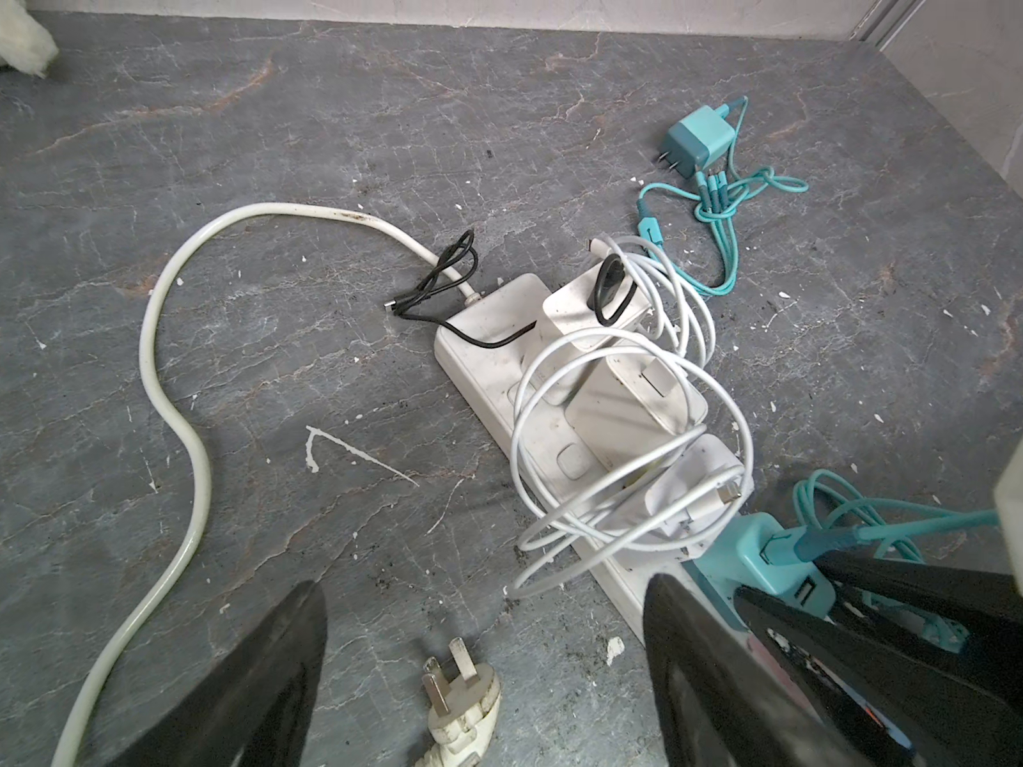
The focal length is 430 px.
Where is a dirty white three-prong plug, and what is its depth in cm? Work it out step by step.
Position in the image: (465, 697)
Endpoints: (429, 701), (499, 707)
Span in the image = sqrt((499 - 429)^2 + (707 - 701)^2) = 70 px
Actual span: about 3.1 cm
Distance = focal length * actual span / span in the image = 430 * 3.1 / 70 = 19.0 cm
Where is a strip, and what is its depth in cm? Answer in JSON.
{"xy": [484, 333], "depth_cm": 25.0}
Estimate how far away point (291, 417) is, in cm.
24.1
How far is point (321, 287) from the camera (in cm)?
27.9
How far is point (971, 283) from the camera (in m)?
0.394
